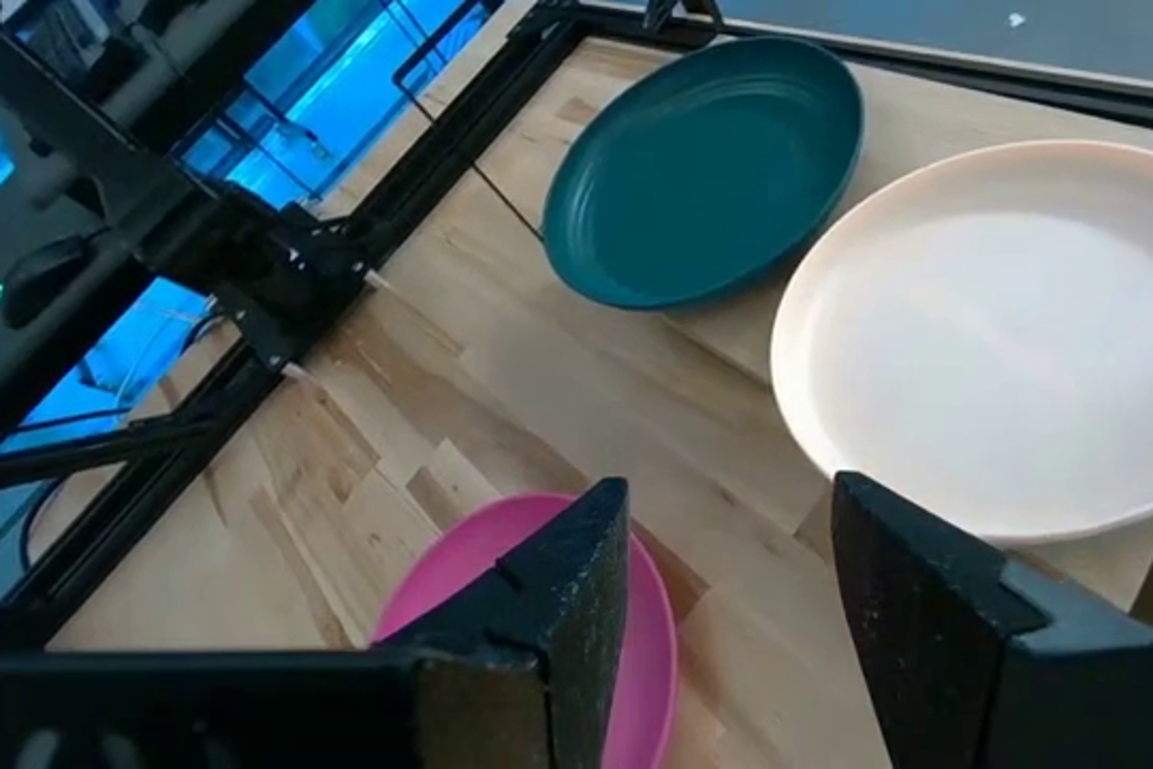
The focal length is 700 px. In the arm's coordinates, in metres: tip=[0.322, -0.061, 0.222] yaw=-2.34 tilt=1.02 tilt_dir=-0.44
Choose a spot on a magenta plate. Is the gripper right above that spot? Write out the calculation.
Magenta plate: pixel (648, 669)
Where the gripper would land: (959, 711)
Gap right in the picture ≈ -0.138 m
Gap up in the picture ≈ 0.026 m
Picture right, in the arm's axes = (cos(yaw), sin(yaw)) = (cos(-2.34), sin(-2.34)) = (-0.696, -0.718)
Picture up, in the arm's axes = (-sin(yaw), cos(yaw)) = (0.718, -0.696)
Move = gap right × picture right + gap up × picture up = -0.138 × (-0.696, -0.718) + 0.026 × (0.718, -0.696) = (0.115, 0.081) m
Goal = tip + move = (0.322, -0.061) + (0.115, 0.081) = (0.437, 0.020) m
Distance to move = √(0.115² + 0.081²) = 0.141 m
Lined up (within 0.02 m)? 0.141 ≥ 0.02, so no
